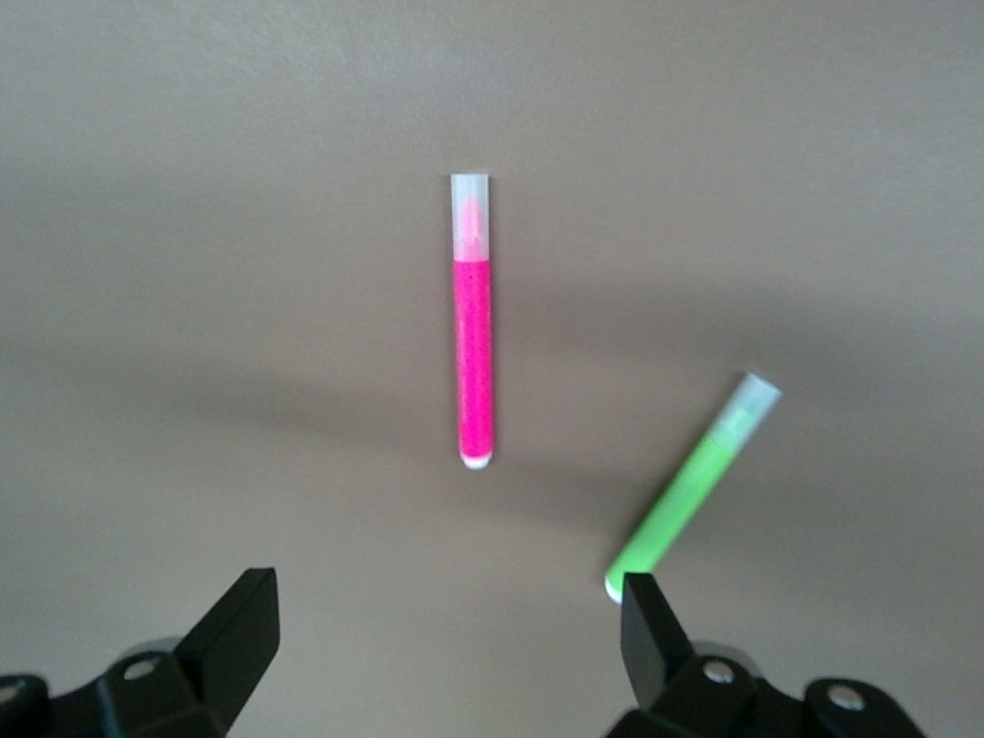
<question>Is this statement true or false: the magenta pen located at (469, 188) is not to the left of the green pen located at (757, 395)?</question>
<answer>false</answer>
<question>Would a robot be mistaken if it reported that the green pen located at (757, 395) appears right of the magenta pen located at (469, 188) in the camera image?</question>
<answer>no</answer>
